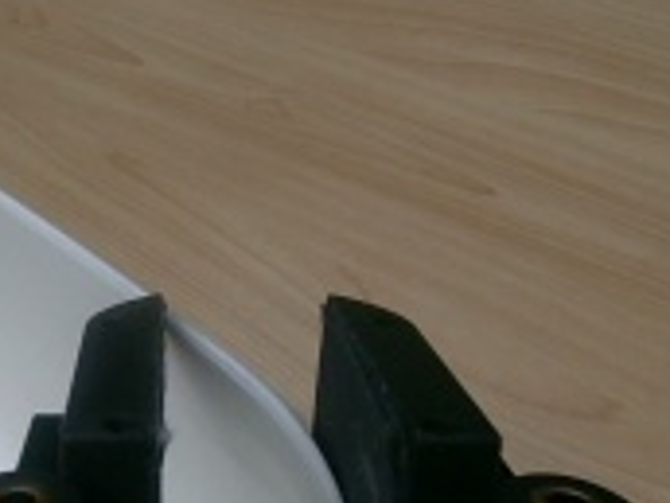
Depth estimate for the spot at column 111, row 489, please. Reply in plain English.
About 69 mm.
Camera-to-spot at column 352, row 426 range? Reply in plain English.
89 mm, roughly.
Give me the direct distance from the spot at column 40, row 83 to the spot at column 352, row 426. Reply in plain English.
Close to 351 mm.
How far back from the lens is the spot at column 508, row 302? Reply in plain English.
About 289 mm.
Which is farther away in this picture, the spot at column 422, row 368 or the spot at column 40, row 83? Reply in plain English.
The spot at column 40, row 83, I'd say.
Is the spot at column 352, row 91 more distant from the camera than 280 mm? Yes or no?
yes
